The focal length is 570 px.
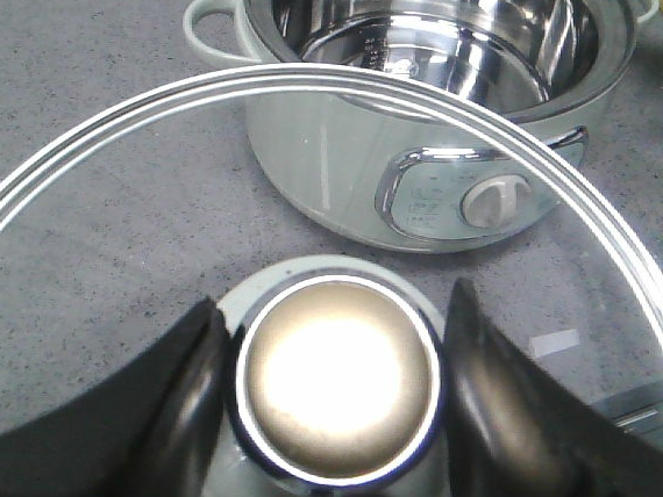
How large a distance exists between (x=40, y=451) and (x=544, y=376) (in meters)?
0.071

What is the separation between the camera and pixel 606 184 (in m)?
0.435

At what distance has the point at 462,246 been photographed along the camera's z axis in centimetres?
35.5

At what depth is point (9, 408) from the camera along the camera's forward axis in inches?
12.85

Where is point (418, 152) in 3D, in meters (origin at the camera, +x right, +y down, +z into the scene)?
(0.045, -0.050, 0.292)

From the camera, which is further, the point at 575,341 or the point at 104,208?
the point at 104,208

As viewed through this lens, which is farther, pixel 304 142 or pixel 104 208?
pixel 104 208

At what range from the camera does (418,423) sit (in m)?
0.106

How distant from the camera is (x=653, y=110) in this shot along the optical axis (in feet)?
1.591

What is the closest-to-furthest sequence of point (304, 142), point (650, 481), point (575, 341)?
point (650, 481), point (304, 142), point (575, 341)

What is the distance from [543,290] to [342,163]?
0.555 ft

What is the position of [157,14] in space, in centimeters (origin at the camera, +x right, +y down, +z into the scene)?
(-16.5, -22.2, 53.8)

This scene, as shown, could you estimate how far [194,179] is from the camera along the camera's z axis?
0.425 m

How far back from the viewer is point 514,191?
310 millimetres

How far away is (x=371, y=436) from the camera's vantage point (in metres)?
0.105

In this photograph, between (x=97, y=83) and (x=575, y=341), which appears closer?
(x=575, y=341)

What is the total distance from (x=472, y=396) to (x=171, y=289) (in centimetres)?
30.1

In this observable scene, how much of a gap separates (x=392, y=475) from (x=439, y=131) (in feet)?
0.688

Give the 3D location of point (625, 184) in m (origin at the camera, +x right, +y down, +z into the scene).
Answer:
(0.227, -0.050, 0.436)

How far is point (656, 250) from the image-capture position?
40.1 centimetres

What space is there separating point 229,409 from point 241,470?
1.4 centimetres

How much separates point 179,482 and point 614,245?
143 millimetres

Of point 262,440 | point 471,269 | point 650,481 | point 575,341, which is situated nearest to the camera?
point 650,481
